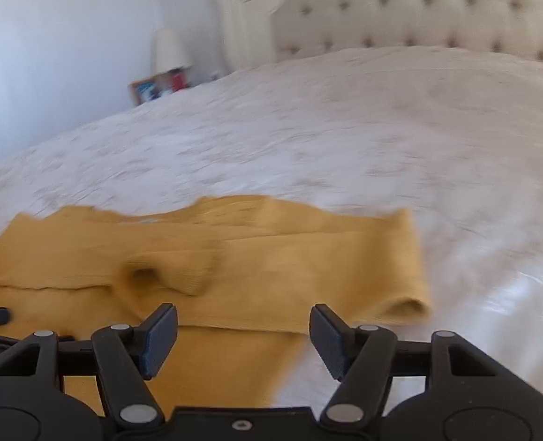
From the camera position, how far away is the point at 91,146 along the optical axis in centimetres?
71.4

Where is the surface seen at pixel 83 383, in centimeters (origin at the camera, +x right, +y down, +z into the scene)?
(-10.5, 9.2, 16.1)

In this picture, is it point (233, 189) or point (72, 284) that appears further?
point (233, 189)

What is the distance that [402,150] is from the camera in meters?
0.46

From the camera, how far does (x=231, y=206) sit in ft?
1.17

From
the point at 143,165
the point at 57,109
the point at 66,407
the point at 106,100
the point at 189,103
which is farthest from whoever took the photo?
the point at 106,100

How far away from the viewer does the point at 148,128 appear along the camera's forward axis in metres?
0.78

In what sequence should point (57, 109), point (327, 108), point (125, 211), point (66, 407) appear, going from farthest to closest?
point (57, 109) > point (327, 108) > point (125, 211) > point (66, 407)

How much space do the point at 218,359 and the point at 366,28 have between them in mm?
1220

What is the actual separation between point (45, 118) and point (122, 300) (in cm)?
151.5

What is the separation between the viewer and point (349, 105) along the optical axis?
0.73m

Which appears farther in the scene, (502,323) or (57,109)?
(57,109)

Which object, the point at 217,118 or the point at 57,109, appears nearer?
the point at 217,118

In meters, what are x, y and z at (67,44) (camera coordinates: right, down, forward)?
(-0.945, -0.853, 1.302)

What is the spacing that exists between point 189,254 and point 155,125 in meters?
0.62

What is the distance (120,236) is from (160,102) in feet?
2.69

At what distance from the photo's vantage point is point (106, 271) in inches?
10.89

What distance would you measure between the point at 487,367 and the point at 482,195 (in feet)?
1.02

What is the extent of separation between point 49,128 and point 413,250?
163.5 cm

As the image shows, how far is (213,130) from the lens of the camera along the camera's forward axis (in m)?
0.68

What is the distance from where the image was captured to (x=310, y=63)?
104.9cm

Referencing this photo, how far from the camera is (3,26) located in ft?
3.33

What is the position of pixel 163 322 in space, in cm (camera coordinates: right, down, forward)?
(-3.7, 3.5, 11.2)
